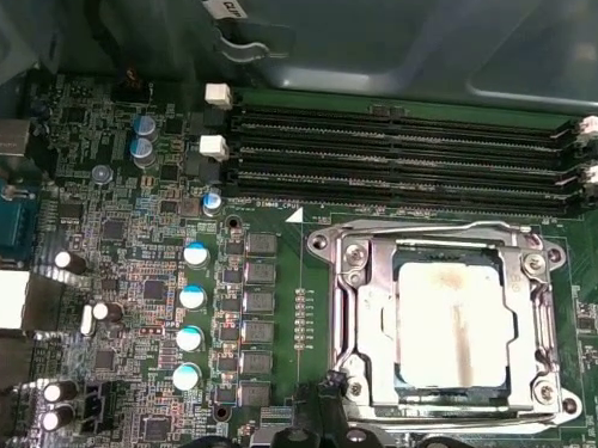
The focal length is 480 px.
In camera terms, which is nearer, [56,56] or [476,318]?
[56,56]

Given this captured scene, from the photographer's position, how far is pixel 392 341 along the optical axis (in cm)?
16.8

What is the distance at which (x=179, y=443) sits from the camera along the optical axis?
0.16 meters

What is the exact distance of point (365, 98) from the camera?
0.644 feet

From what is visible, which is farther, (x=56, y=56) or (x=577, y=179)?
(x=577, y=179)

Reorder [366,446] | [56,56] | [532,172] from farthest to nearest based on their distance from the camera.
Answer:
[532,172]
[56,56]
[366,446]

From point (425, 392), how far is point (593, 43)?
5.28 inches

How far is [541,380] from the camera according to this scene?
0.567ft

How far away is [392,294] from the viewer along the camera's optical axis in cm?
17.3

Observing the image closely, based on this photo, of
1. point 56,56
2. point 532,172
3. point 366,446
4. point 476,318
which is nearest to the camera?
point 366,446

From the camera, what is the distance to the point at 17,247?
0.528ft

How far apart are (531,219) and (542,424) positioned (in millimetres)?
78

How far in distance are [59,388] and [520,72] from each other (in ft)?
0.65

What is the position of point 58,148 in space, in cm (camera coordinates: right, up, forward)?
(-9.1, 2.9, 17.6)

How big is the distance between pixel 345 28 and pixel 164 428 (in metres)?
0.15

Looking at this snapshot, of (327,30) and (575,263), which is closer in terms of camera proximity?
(327,30)

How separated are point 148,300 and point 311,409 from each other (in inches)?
2.74

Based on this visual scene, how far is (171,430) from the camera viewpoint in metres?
0.16

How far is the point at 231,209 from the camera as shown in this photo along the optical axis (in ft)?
0.59

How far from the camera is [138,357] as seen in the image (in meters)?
0.16

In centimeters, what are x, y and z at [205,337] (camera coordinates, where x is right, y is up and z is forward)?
(-3.3, -4.0, 16.7)

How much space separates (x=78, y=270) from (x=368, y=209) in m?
0.11

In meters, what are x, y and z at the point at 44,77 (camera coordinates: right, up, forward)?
(-0.100, 0.058, 0.182)
